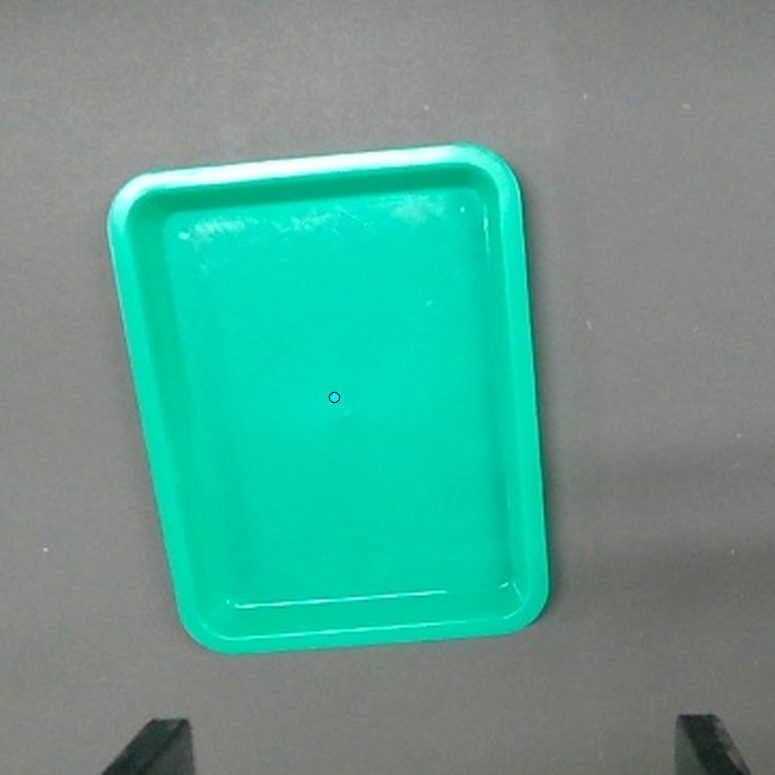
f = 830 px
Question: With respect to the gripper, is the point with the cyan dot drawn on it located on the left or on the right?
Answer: From what I can see, left.

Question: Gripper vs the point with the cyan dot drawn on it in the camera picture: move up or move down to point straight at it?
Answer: Up from the camera's view.

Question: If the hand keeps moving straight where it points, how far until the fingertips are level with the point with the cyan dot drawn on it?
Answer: About 42.0 cm.

